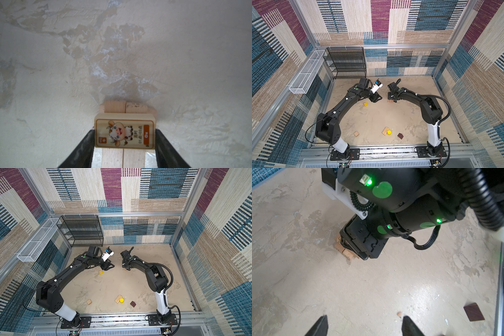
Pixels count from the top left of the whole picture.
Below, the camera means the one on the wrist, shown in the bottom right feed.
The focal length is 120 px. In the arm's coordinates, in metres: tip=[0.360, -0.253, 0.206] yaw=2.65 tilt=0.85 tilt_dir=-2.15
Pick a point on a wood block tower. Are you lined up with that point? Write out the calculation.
Wood block tower: at (346, 252)
Where the gripper would land, going straight down: (355, 299)
Offset right in the picture ~ -0.024 m
Offset up in the picture ~ 0.098 m
Picture right, in the arm's axes = (cos(yaw), sin(yaw)) = (cos(2.65), sin(2.65)) = (-0.882, 0.472)
Picture up, in the arm's axes = (-sin(yaw), cos(yaw)) = (-0.472, -0.882)
Move = offset right * picture right + offset up * picture up = -0.024 * (-0.882, 0.472) + 0.098 * (-0.472, -0.882) = (-0.025, -0.098) m
Goal = tip + move = (0.360, -0.253) + (-0.025, -0.098) = (0.335, -0.351) m
Distance to move = sqrt((-0.025)**2 + (-0.098)**2) = 0.101 m
Lined up (within 0.02 m)? 0.101 >= 0.02, so no
